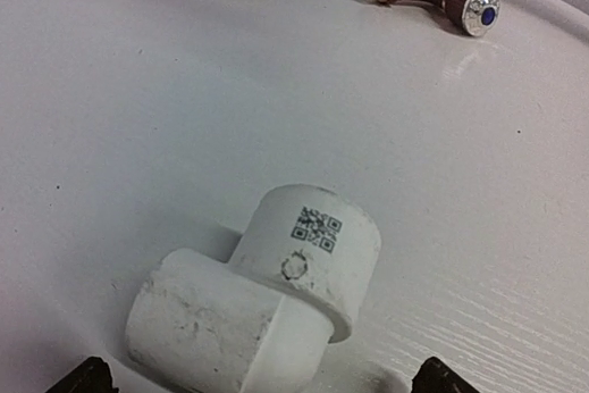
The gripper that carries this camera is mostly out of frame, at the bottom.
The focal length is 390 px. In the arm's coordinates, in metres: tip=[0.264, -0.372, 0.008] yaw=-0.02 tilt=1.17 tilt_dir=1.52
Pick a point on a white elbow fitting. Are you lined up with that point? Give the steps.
White elbow fitting: at (253, 292)
Spot straight below the gripper: (268, 379)
Error right in the image ≈ -0.005 m
Error up in the image ≈ 0.015 m
Image right, in the arm's axes = (cos(yaw), sin(yaw)) = (cos(-0.02), sin(-0.02)) = (1.000, -0.020)
Image up, in the arm's axes = (-sin(yaw), cos(yaw)) = (0.020, 1.000)
Move = error right * image right + error up * image up = -0.005 * (1.000, -0.020) + 0.015 * (0.020, 1.000) = (-0.005, 0.015) m
Goal = tip + move = (0.264, -0.372) + (-0.005, 0.015) = (0.259, -0.357) m
Length of the move = sqrt((-0.005)^2 + 0.015^2) = 0.016 m
Lined up (within 0.02 m)? 0.016 < 0.02, so yes
